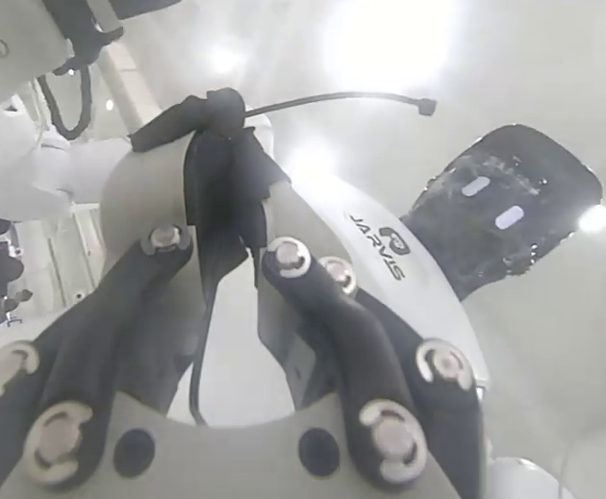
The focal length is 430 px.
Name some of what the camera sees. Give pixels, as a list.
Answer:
- thin black zip tie [426,107]

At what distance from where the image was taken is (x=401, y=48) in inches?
156.13

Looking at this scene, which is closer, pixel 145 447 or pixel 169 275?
pixel 145 447

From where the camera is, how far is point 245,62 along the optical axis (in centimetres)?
480.7

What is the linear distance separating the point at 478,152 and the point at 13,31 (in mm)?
572

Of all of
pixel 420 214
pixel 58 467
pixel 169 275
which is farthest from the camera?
pixel 420 214

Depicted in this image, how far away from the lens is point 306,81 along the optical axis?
4.559m

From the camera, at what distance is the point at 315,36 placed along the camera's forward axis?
4269 mm

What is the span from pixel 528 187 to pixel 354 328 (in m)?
0.546

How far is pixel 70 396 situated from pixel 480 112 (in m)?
4.417

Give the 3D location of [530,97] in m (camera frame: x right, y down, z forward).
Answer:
(1.888, -1.335, 3.740)

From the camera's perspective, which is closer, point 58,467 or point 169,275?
point 58,467

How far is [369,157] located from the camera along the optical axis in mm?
4500

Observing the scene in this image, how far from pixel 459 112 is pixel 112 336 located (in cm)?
442.5

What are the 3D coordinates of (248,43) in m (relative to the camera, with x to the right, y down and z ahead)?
(-0.645, -2.486, 4.682)

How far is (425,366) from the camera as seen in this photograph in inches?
3.19

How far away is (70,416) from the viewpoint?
0.063m

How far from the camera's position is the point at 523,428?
16.279 feet
